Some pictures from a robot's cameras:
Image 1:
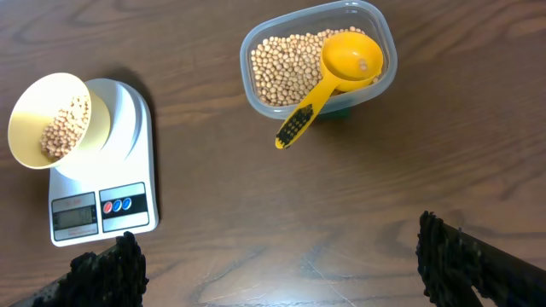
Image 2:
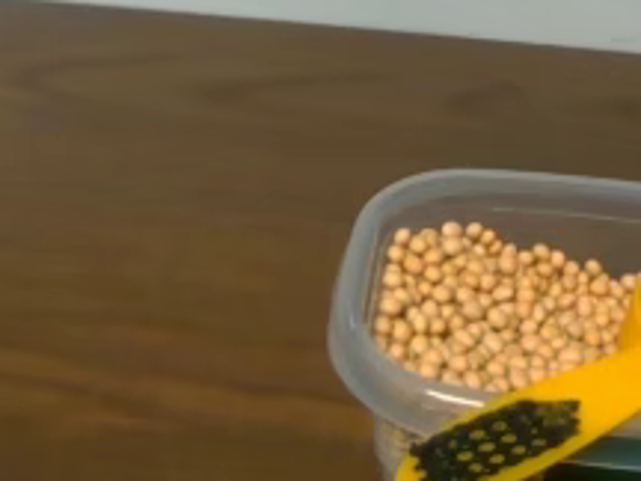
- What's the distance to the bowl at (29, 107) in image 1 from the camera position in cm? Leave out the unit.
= 34.4
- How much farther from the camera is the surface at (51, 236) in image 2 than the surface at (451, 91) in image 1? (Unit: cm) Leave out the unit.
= 9.5
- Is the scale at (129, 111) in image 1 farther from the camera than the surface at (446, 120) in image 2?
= No.
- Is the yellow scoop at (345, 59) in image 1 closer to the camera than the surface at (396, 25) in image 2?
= Yes.
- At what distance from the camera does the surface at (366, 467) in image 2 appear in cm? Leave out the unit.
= 31.9
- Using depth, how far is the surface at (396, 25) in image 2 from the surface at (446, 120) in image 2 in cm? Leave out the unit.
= 12.1
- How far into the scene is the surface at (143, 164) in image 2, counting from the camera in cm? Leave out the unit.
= 47.2
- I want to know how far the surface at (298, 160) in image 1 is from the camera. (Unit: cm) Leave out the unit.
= 34.4
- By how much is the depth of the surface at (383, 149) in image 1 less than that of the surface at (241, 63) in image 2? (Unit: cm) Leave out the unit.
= 23.8
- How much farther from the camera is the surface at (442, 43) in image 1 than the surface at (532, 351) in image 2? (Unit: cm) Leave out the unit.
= 5.4
